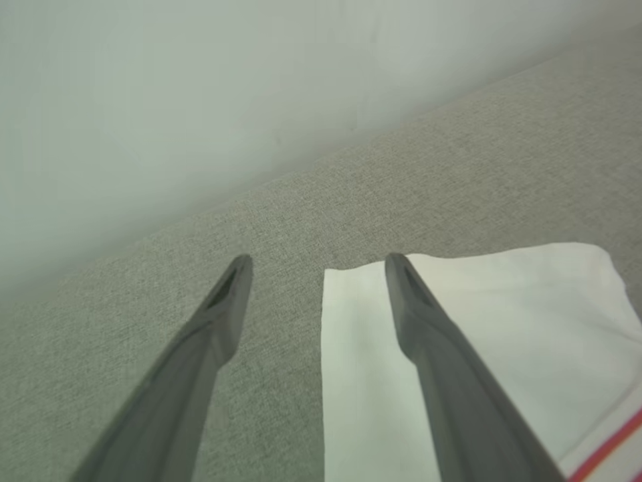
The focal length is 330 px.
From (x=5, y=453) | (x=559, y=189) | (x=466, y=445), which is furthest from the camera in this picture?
(x=559, y=189)

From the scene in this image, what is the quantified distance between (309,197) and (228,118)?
16.1 centimetres

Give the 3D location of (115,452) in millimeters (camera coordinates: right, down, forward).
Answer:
(-34, 34, 49)

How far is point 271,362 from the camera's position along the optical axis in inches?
5.62

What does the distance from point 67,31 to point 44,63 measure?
0.029 metres

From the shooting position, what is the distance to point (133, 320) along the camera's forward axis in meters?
0.167

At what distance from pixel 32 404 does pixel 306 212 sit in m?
0.174

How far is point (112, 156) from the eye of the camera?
0.286m

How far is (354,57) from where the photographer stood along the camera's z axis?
0.332 m

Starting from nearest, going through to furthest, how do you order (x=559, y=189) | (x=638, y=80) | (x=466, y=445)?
(x=466, y=445), (x=559, y=189), (x=638, y=80)

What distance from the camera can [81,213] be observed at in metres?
0.305

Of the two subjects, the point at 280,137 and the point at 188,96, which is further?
the point at 280,137

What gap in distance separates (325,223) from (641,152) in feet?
0.685

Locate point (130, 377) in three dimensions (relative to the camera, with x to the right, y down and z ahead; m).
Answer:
(-0.091, 0.065, 0.146)

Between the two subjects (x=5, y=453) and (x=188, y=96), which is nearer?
(x=5, y=453)

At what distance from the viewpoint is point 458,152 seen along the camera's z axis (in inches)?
8.82

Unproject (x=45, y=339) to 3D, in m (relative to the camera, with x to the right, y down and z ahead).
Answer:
(-0.152, 0.054, 0.168)

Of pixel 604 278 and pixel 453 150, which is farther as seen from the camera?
pixel 453 150

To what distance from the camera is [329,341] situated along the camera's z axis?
147 millimetres

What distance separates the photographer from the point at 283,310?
0.522ft

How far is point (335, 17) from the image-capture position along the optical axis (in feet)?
0.981

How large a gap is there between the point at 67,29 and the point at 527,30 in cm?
49.3

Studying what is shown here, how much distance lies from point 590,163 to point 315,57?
24.5 cm
